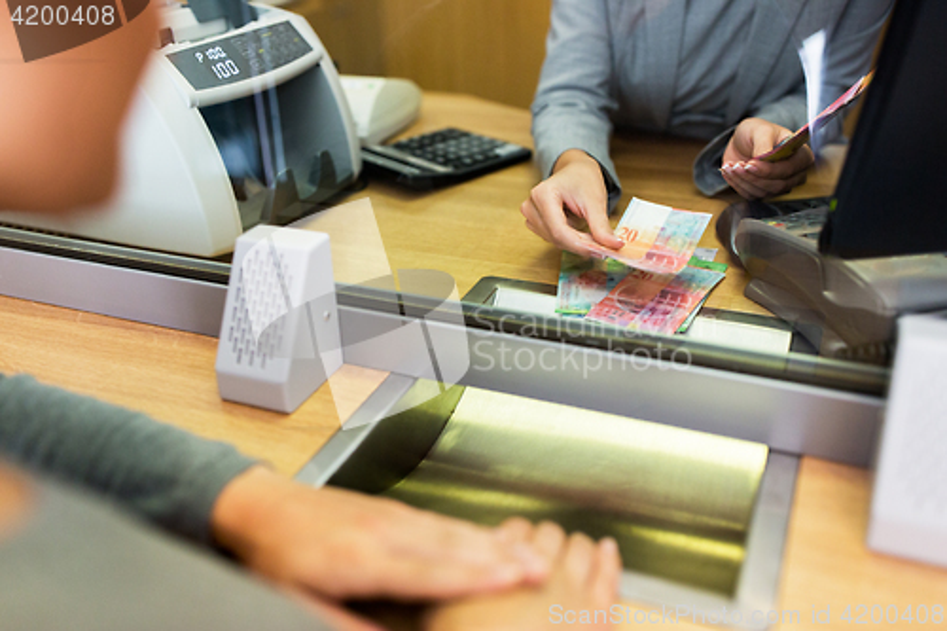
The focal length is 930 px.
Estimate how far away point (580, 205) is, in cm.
87.4
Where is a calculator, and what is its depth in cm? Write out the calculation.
Pixel: (442, 158)
Opposite edges: (362, 162), (531, 152)
Span in the image = sqrt((531 - 362)**2 + (162 - 152)**2) = 169 px
True span ~ 18.6 cm
Depth = focal length * true span / span in the image = 930 * 18.6 / 169 = 102.4 cm
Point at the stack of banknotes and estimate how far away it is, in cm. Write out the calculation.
Pixel: (643, 273)
Opposite edges: (557, 309), (711, 252)
Span in the image = sqrt((711 - 557)**2 + (309 - 252)**2) = 164 px
True span ~ 14.1 cm
Depth = focal length * true span / span in the image = 930 * 14.1 / 164 = 80.0 cm
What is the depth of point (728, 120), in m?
0.853
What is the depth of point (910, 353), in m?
0.625
